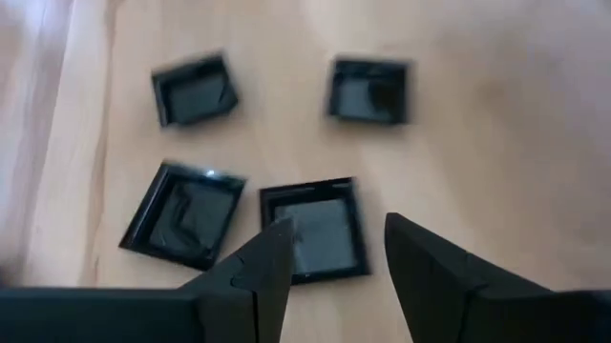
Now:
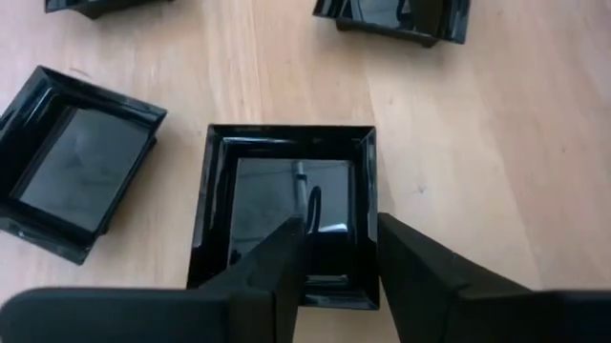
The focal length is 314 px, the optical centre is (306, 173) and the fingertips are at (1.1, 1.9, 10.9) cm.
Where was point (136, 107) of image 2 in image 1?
[227, 179]
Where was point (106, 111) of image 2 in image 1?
[204, 184]
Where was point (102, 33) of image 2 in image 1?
[190, 135]
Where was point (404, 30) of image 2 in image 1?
[376, 119]
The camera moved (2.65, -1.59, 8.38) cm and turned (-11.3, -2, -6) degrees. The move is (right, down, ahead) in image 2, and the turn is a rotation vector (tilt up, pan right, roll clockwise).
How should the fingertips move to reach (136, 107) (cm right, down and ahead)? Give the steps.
Match in image 1: (227, 179)
Lens distortion: small
Without the rotation = (227, 179) rotated by (11.3, 2, 6) degrees = (240, 109)
Parallax in x = 240 - 136 = 104 px
Pixels from centre = 240 - 306 = -66 px
Depth = (focal length * move right - pixels from centre * move ahead) / parallax = (314 * 2.65 - (-66) * 8.38) / 104 = (832.1 - (-553.08)) / 104 = 1385.18 / 104 = 13.3 cm
Right of the camera = (x - centre x) * depth / focal length = (136 - 306) * 13.3 / 314 = -7.2 cm
Down from the camera = (y - centre y) * depth / focal length = (107 - 173) * 13.3 / 314 = -2.8 cm
Offset = (right, down, depth) - fingertips = (-7.2, -2.8, 13.3) - (1.1, 1.9, 10.9) = (-8.3, -4.7, 2.4) cm
Is that point where the fingertips would close? no
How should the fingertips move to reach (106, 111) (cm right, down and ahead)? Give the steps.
Match in image 1: (204, 184)
Lens distortion: small
Without the rotation = (204, 184) rotated by (11.3, 2, 6) degrees = (217, 112)
Parallax in x = 217 - 106 = 111 px
Pixels from centre = 217 - 306 = -89 px
Depth = (focal length * move right - pixels from centre * move ahead) / parallax = (314 * 2.65 - (-89) * 8.38) / 111 = (832.1 - (-745.82)) / 111 = 1577.92 / 111 = 14.2 cm
Right of the camera = (x - centre x) * depth / focal length = (106 - 306) * 14.2 / 314 = -9.0 cm
Down from the camera = (y - centre y) * depth / focal length = (111 - 173) * 14.2 / 314 = -2.8 cm
Offset = (right, down, depth) - fingertips = (-9.0, -2.8, 14.2) - (1.1, 1.9, 10.9) = (-10.1, -4.7, 3.3) cm
Is that point where the fingertips would close? no
